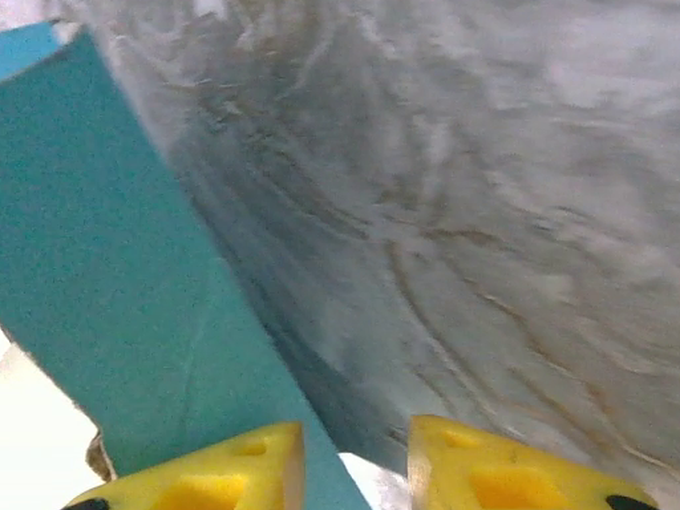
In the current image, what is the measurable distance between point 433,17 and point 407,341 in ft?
0.233

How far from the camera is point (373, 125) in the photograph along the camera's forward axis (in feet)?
0.388

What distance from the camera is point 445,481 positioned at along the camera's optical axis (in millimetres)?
68

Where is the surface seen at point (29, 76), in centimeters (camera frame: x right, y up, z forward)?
(-4.3, 2.5, 7.2)

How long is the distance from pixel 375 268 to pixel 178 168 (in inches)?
4.53

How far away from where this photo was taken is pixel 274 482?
70 mm

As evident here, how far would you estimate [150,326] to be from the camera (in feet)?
0.280

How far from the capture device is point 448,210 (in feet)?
0.348

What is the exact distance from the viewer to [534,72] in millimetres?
86

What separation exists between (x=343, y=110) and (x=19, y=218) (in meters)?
0.076

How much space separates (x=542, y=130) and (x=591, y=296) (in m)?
0.029

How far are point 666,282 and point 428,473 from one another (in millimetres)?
45

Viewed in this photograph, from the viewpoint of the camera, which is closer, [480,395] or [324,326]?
[480,395]

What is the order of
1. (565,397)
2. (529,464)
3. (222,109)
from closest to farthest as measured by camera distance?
1. (529,464)
2. (565,397)
3. (222,109)

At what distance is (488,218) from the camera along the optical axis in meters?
0.099

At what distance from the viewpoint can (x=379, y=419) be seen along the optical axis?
13.7 centimetres

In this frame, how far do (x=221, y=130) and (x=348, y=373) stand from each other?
0.091 m

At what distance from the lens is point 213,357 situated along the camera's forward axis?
3.70 inches

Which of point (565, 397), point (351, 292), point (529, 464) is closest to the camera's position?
point (529, 464)

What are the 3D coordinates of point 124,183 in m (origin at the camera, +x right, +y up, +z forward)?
(-0.034, 0.011, 0.081)

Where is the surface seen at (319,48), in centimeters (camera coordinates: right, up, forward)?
(-0.5, 5.1, 12.8)

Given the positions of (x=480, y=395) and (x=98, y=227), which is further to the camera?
(x=480, y=395)
